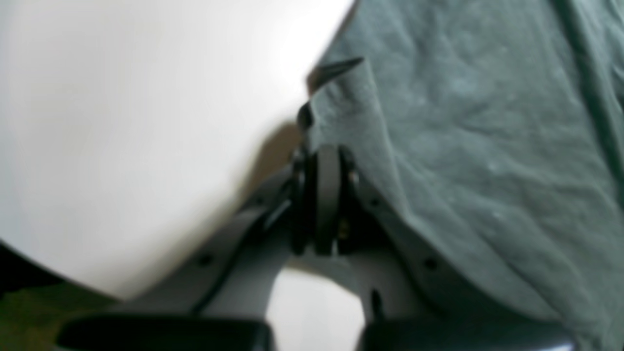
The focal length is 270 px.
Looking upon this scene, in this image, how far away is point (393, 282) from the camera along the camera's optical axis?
0.225ft

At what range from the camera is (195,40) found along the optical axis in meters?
0.113

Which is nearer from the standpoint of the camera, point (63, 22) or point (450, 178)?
point (63, 22)

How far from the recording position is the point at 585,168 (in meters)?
0.214

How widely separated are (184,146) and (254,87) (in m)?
0.041

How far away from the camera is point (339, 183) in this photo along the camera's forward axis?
9.5 cm

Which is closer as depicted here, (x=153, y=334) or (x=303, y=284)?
(x=153, y=334)

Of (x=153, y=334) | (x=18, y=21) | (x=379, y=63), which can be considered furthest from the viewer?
(x=379, y=63)

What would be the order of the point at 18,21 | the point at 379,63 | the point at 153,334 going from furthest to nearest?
the point at 379,63 → the point at 18,21 → the point at 153,334

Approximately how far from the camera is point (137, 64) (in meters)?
0.107

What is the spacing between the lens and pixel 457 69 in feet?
0.532

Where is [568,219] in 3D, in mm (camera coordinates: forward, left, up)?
(210, -202, -33)

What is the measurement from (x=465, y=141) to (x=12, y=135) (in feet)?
0.725

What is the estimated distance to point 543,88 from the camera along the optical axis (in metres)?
0.193

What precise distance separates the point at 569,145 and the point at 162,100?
0.924 feet

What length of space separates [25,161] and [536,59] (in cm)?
29.6

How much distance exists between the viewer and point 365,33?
140mm

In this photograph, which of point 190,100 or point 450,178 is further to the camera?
point 450,178

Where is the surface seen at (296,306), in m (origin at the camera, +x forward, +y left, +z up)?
(0.141, 0.011, -0.068)

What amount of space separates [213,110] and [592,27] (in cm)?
28.5

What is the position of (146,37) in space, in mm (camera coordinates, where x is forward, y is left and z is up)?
(107, 70, 58)

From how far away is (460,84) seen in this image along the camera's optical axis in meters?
0.163

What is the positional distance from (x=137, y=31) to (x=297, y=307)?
0.147 metres
